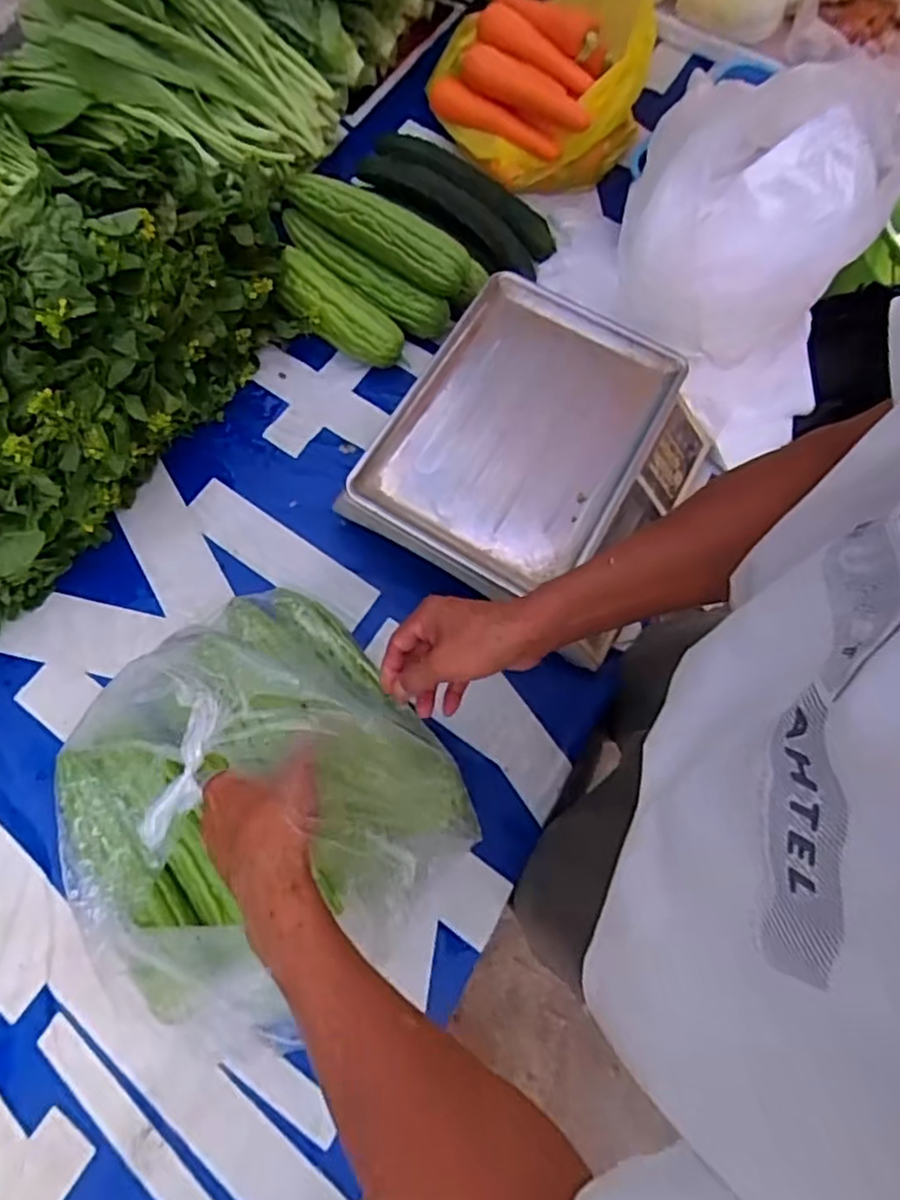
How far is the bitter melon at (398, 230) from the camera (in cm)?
84.3
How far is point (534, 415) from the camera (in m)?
0.70
